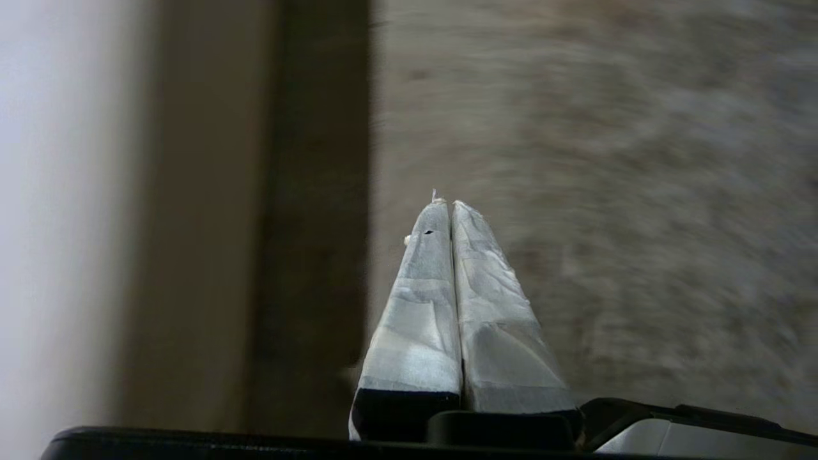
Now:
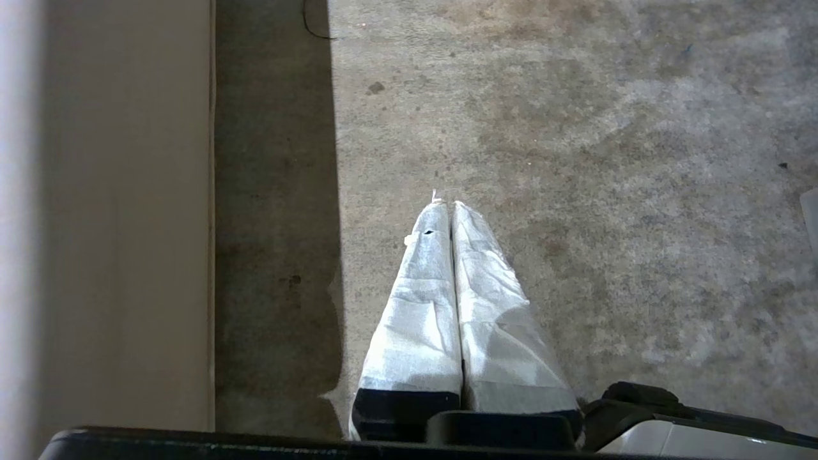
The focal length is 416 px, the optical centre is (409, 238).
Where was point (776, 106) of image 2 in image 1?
[816, 126]
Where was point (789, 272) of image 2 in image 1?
[814, 292]
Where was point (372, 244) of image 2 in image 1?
[404, 226]
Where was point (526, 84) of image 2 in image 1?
[567, 84]
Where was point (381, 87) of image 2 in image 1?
[425, 74]
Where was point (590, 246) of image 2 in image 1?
[619, 247]
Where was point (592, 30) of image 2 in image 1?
[638, 37]
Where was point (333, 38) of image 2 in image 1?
[385, 22]
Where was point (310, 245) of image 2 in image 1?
[345, 222]
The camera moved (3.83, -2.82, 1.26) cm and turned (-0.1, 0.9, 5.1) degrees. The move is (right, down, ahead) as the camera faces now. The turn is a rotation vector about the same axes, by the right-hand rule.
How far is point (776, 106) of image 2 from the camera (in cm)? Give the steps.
Match in image 1: (816, 126)
Lens distortion: small
Without the rotation = (816, 126) rotated by (0.1, -0.9, -5.1) degrees = (792, 92)
Shift in x = 792 - 776 = 16 px
Pixels from centre = 792 - 409 = 383 px
Depth = (focal length · move right - pixels from centre · move ahead) / shift = (416 · 3.83 - 383 · 1.26) / 16 = (1593.28 - 482.58) / 16 = 1110.7 / 16 = 69.4 cm
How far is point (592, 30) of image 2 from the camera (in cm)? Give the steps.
Match in image 1: (638, 37)
Lens distortion: small
Without the rotation = (638, 37) rotated by (0.1, -0.9, -5.1) degrees = (611, 19)
Shift in x = 611 - 592 = 19 px
Pixels from centre = 611 - 409 = 202 px
Depth = (focal length · move right - pixels from centre · move ahead) / shift = (416 · 3.83 - 202 · 1.26) / 19 = (1593.28 - 254.52) / 19 = 1338.76 / 19 = 70.5 cm
